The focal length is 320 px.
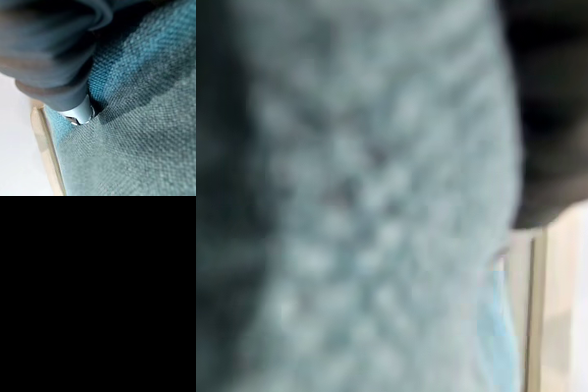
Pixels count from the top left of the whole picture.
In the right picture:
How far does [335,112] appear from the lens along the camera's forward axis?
3.8cm

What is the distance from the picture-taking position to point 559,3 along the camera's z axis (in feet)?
0.15

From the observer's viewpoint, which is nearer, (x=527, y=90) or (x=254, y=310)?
(x=254, y=310)

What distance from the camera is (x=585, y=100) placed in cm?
5.5

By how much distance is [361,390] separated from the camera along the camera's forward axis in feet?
0.14

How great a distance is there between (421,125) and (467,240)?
0.03m

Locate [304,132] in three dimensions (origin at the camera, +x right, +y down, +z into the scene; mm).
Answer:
(-10, -7, 37)

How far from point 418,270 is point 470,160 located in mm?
20

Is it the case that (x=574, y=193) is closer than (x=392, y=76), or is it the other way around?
(x=392, y=76)

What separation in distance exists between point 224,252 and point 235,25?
3.0cm

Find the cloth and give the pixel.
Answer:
[372,211]

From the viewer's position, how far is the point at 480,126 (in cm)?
5.1

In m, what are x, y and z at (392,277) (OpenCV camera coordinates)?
(0.000, 0.012, 0.047)

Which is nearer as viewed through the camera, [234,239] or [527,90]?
[234,239]

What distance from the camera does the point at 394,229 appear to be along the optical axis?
0.149 ft

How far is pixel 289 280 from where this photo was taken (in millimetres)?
37

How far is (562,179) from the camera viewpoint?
6.9 cm
